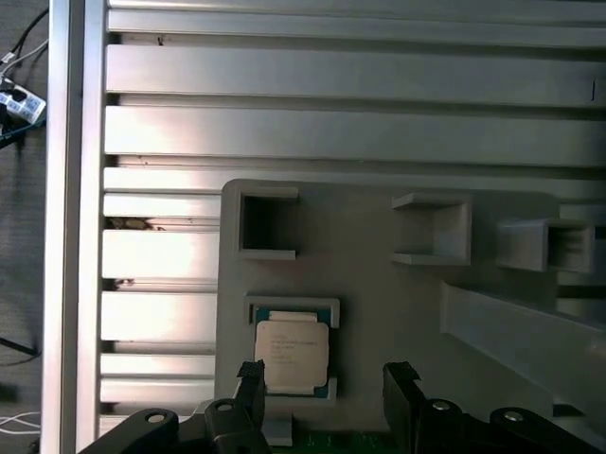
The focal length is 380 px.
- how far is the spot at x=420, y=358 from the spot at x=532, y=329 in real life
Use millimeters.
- approx 101 millimeters
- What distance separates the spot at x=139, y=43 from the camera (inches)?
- About 9.5 inches.
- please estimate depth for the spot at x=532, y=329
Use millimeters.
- Approximately 147 millimeters.
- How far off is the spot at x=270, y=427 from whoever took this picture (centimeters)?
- Approximately 22.3 centimeters.
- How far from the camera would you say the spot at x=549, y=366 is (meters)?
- Close to 0.133 meters.
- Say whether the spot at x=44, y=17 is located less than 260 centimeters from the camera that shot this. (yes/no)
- yes
